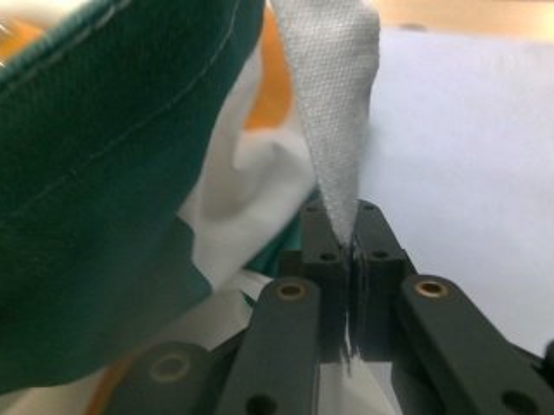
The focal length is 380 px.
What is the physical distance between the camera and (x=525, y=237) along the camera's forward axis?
0.19 metres

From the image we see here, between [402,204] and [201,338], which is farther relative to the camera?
[402,204]

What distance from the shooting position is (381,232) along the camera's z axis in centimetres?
8.6

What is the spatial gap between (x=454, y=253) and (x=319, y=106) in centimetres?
15.4

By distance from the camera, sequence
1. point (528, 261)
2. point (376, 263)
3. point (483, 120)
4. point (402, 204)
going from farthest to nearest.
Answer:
point (483, 120) > point (402, 204) > point (528, 261) > point (376, 263)

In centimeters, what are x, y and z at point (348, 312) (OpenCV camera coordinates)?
(1.6, 2.3, 8.3)

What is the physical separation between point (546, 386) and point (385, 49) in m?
0.33

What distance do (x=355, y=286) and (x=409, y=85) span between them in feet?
0.84

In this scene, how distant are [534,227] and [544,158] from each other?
5.4 centimetres

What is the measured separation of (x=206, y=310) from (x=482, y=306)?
0.447 feet

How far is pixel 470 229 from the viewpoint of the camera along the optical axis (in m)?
0.20

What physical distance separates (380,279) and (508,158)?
0.659 ft

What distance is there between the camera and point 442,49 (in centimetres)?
30.9

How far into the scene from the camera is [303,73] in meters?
0.08

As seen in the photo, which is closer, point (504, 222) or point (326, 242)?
point (326, 242)

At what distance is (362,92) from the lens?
0.268 ft

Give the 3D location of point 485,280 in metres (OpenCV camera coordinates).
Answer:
(0.107, 0.038, 0.185)

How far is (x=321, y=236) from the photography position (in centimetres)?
8.7

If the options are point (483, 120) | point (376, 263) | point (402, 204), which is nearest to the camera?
point (376, 263)

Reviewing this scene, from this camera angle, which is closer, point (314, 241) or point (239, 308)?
point (314, 241)

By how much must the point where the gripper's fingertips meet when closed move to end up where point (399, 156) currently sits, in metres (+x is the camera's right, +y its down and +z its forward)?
(0.066, -0.041, 0.138)

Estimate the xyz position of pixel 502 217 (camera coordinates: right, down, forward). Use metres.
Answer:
(0.128, 0.005, 0.203)

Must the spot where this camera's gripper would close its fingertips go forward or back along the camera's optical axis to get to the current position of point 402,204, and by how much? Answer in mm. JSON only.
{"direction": "forward", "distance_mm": 113}

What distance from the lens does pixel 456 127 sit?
252 millimetres

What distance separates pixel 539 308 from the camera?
0.559 feet

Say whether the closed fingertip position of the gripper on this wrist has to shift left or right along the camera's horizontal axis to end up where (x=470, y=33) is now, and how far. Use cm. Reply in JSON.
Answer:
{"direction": "right", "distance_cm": 16.6}

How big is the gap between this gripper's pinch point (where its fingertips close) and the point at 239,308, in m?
0.10
